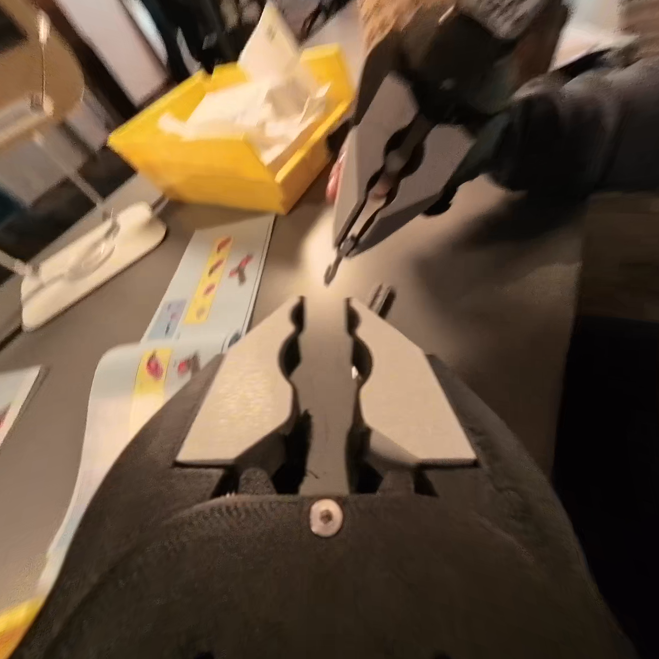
**Tell me the distance from the viewpoint to the surface at (360, 244). (Unit: cm) Answer in JSON.**
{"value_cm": 15.2}

**Camera-to-surface at (292, 13) range? (Unit: cm) Answer in JSON.**
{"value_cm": 315.3}

**distance camera the surface at (615, 388)
(Unit: cm) Answer in JSON.**
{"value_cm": 24.6}

